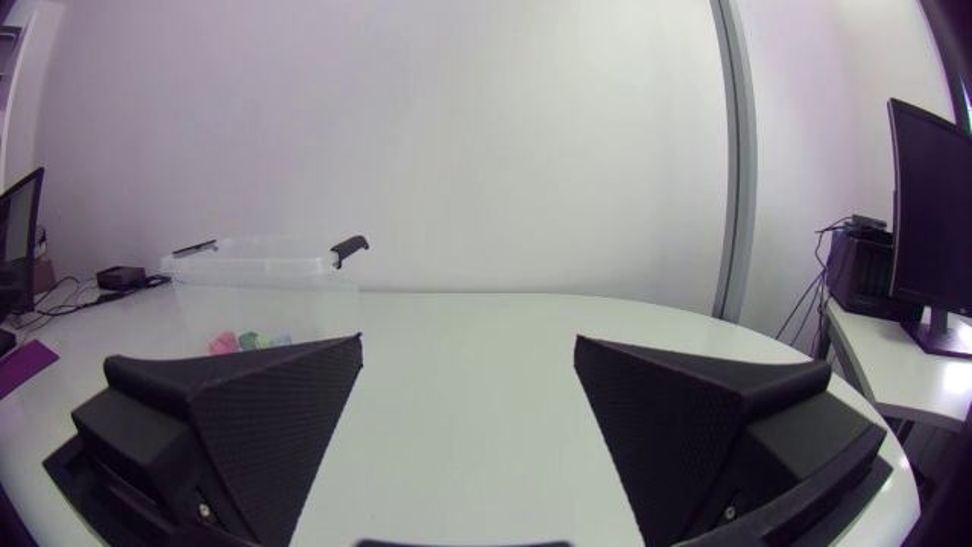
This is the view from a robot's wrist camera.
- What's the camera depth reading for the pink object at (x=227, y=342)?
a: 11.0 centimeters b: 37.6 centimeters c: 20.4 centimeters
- b
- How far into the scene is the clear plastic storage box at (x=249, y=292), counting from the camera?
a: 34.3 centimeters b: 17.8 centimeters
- a
